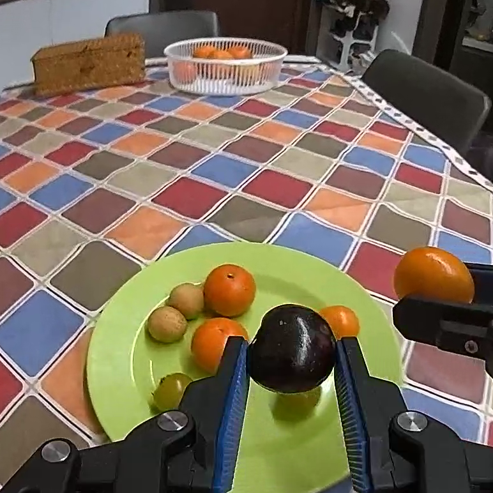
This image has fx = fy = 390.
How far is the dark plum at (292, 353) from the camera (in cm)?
12.1
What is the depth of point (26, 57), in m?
1.377
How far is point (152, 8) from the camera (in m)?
1.626
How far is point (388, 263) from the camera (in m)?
0.384
